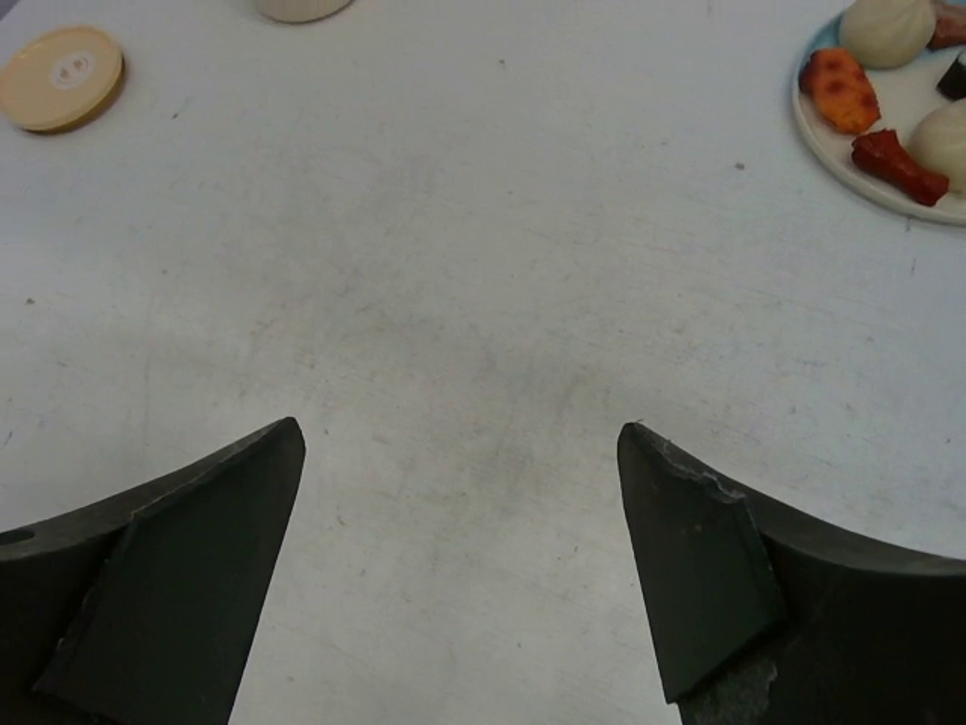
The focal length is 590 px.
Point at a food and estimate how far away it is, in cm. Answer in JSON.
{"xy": [839, 89], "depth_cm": 39.7}
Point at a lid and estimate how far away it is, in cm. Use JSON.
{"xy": [58, 83], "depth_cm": 51.2}
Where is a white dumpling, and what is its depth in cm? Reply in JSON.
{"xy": [883, 30], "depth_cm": 40.3}
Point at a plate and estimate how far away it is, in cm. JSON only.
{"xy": [907, 91], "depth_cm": 41.6}
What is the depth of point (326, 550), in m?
0.344
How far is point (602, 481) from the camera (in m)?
0.341
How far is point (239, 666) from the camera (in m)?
0.115
